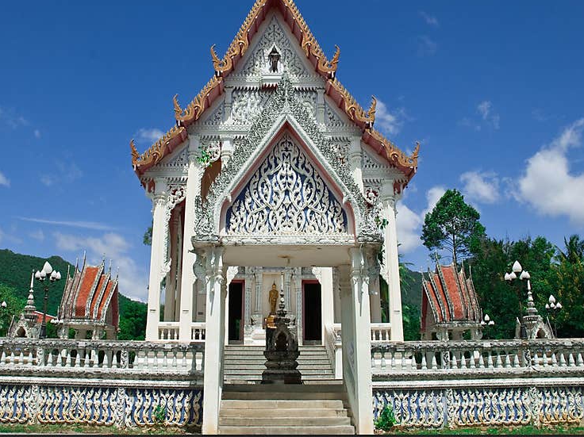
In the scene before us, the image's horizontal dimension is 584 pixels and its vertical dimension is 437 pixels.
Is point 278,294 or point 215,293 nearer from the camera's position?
point 215,293

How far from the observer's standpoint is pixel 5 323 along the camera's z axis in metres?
35.0

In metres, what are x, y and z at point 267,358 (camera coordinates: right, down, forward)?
(-0.51, 2.83, 10.34)

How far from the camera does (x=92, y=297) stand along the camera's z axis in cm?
1539

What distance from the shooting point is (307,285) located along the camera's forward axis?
756 inches

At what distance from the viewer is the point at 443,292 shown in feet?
53.2

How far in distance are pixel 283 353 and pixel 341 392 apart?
158cm

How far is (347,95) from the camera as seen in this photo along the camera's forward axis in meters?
17.5

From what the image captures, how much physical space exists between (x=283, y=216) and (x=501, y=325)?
29819mm

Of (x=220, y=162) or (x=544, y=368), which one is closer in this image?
(x=544, y=368)

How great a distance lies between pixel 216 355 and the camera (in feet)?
25.6

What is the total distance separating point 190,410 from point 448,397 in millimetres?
4739

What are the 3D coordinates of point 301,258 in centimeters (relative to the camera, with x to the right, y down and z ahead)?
(17, 72, 921)

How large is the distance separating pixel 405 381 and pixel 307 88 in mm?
11605

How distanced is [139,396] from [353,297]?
4.31 meters

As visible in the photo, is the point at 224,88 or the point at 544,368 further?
the point at 224,88

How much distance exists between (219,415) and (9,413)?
409 centimetres

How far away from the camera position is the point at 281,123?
8.53 m

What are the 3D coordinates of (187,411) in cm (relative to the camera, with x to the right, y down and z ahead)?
(-187, 345, 905)

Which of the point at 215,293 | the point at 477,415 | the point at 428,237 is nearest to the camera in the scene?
the point at 215,293

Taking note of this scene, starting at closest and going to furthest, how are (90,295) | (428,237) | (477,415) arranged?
(477,415) → (90,295) → (428,237)

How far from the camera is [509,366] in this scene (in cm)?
989
